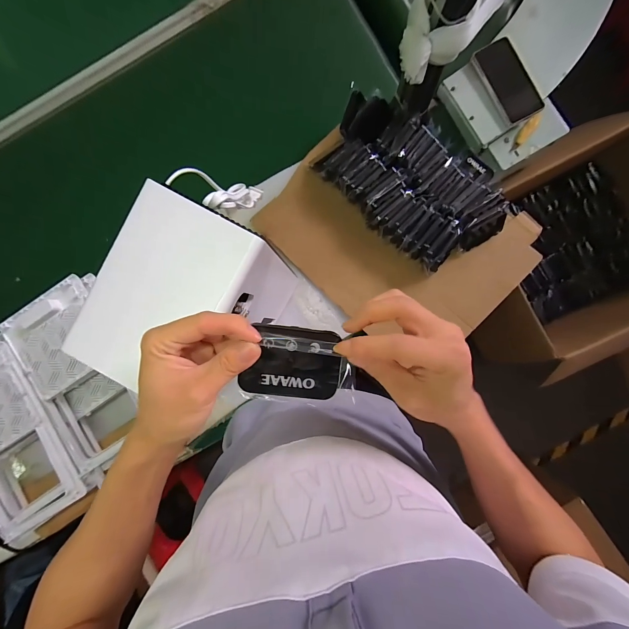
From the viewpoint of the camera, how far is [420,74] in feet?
1.426

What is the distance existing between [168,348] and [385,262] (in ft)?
1.631

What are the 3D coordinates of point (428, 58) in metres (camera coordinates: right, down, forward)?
(0.160, -0.361, 0.417)

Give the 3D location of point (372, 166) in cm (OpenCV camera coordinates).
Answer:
(11.3, -28.7, 57.5)

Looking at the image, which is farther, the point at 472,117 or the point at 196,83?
the point at 196,83

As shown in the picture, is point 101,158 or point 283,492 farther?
point 101,158

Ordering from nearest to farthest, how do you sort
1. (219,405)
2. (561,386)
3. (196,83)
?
(219,405)
(196,83)
(561,386)

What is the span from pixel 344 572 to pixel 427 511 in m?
0.073

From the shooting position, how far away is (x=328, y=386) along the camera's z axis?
9.87 inches

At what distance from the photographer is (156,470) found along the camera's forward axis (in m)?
0.263

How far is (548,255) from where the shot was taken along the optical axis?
2.978 feet

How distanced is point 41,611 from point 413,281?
2.174 ft

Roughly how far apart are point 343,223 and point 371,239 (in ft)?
0.223

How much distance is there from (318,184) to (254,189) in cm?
15.9

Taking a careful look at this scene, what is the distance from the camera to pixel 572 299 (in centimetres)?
90.7

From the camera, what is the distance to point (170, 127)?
2.685 feet

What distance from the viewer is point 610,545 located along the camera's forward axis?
40.04 inches

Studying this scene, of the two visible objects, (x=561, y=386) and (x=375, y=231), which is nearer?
(x=375, y=231)

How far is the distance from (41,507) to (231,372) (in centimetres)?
74.1

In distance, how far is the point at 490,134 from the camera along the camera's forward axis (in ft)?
1.945

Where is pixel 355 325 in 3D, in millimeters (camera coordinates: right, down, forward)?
(34, 9, 245)

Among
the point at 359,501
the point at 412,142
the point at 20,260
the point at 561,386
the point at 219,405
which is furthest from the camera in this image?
the point at 561,386

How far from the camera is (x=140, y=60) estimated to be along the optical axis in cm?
70.1
